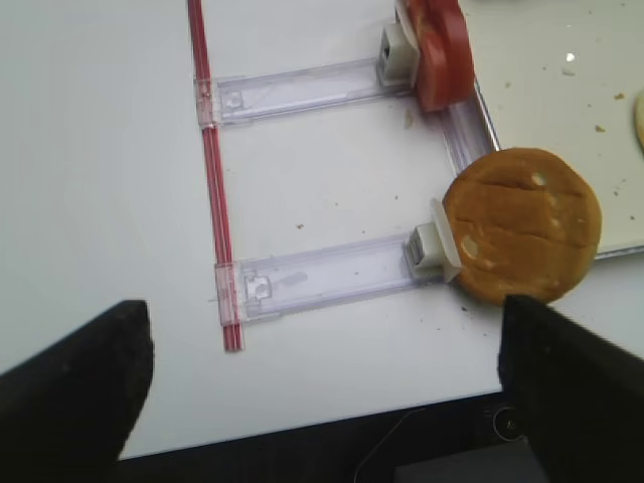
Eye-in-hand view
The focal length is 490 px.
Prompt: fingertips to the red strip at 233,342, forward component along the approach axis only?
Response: 0.150 m along the approach axis.

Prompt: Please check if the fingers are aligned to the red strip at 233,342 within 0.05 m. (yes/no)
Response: no

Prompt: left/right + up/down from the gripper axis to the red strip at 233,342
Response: It's 0.054 m to the left and 0.110 m down in the gripper's frame.

